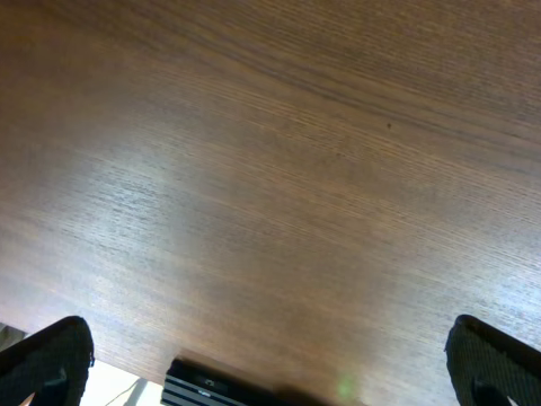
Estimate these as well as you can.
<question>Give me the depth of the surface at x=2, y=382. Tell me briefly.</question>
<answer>I'd estimate 65 millimeters.</answer>
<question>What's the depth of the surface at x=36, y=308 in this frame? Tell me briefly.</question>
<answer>Roughly 429 millimeters from the viewpoint.</answer>
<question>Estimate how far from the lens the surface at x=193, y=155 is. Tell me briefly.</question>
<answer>The depth is 289 millimeters.</answer>
